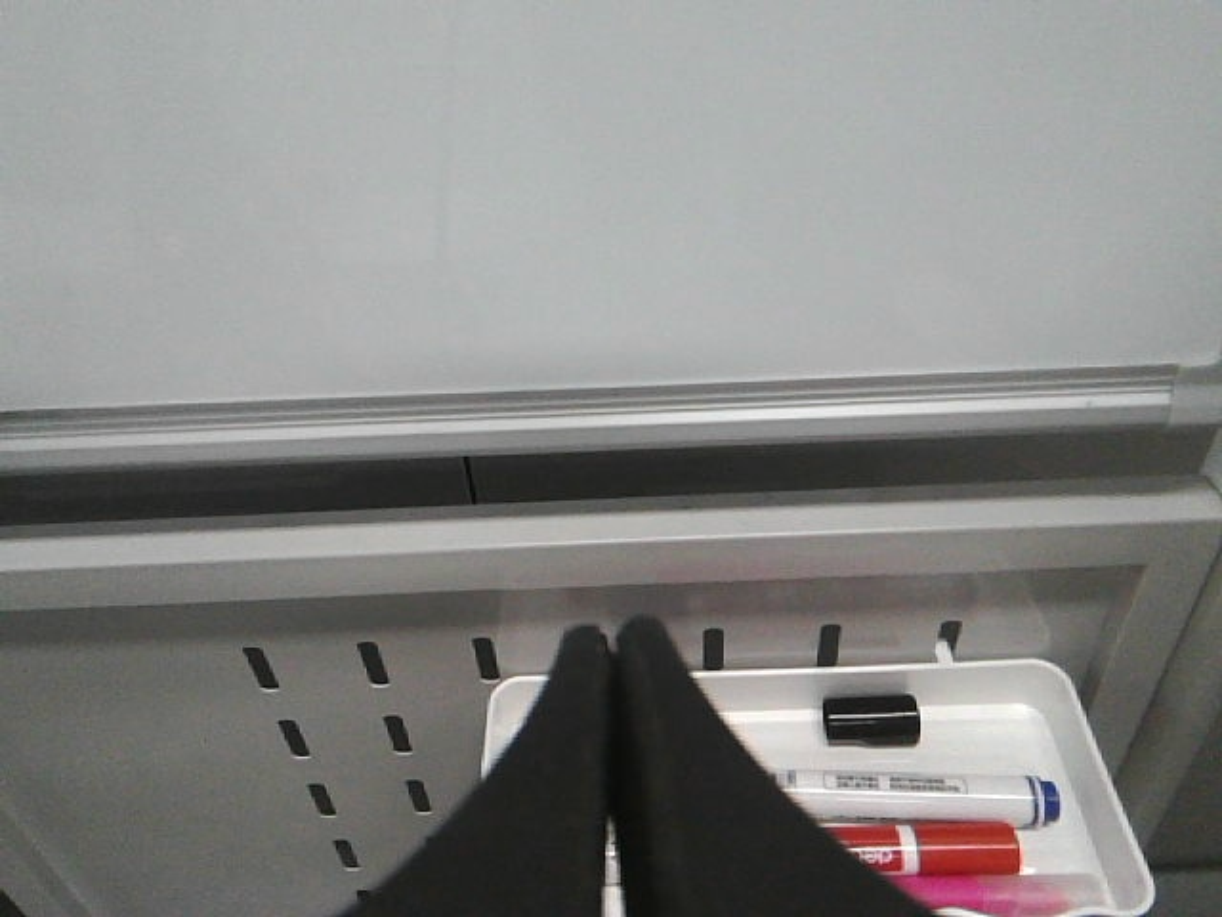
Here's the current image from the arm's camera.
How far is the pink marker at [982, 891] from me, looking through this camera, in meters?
That's 0.276 m.

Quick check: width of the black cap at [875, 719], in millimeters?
Probably around 18 mm.

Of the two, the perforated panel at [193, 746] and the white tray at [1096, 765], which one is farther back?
Farther: the perforated panel

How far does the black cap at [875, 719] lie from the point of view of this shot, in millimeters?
It's roughly 321 mm from the lens.

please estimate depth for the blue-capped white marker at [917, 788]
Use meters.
Close to 0.298 m.

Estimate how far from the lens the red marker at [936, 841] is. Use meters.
Its depth is about 0.285 m.

